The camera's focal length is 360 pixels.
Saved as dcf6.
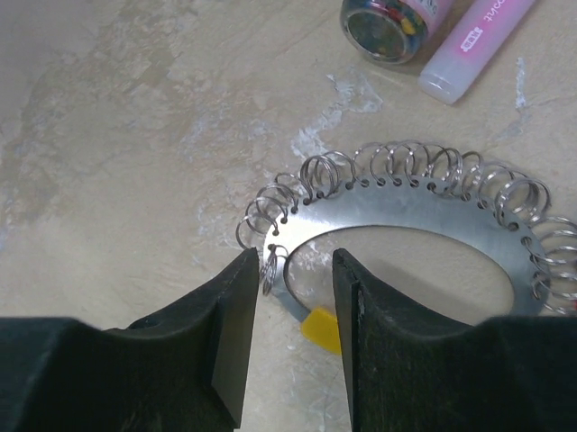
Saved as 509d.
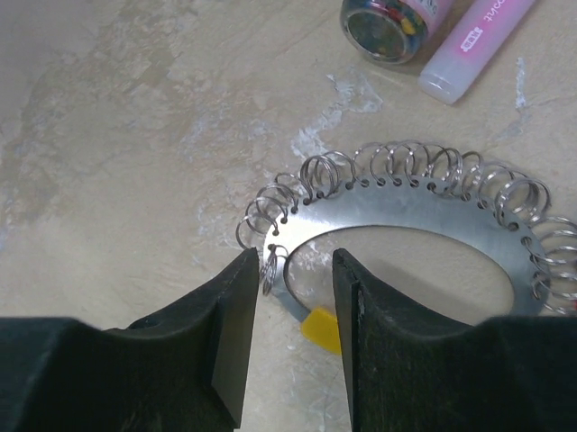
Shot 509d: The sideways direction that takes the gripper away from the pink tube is left.
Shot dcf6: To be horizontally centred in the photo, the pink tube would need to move left.
